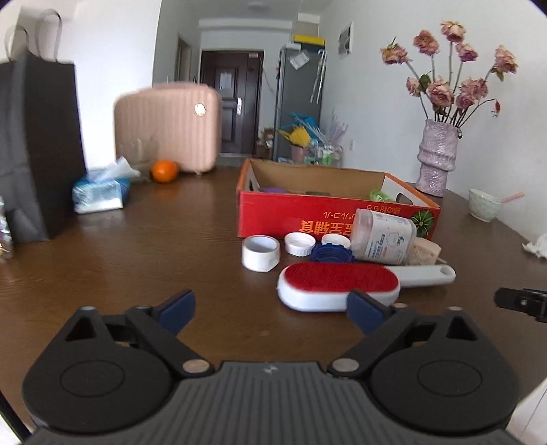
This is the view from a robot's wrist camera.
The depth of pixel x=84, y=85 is 205.9cm.
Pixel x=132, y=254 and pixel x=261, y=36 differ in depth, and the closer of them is pixel x=132, y=254.
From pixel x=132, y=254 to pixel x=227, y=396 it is 30.8cm.
